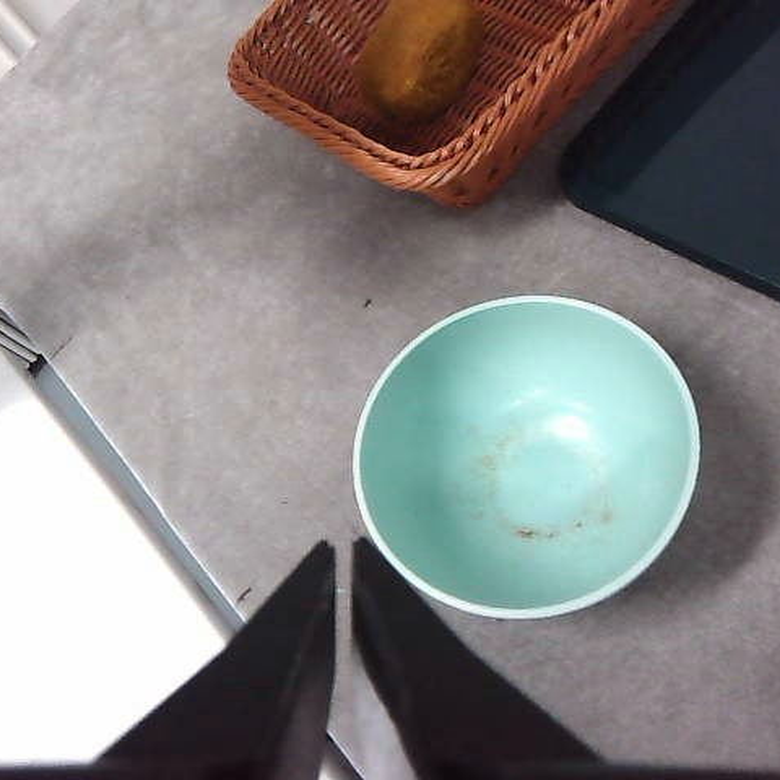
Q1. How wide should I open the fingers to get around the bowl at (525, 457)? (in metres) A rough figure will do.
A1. 0.12 metres

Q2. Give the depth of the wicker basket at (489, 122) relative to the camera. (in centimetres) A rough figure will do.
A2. Roughly 32 centimetres.

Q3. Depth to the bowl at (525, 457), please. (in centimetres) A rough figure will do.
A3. Roughly 31 centimetres.

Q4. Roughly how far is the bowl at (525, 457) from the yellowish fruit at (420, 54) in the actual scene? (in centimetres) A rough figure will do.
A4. Just about 21 centimetres.

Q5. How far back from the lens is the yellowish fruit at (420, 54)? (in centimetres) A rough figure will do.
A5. Its depth is about 37 centimetres.

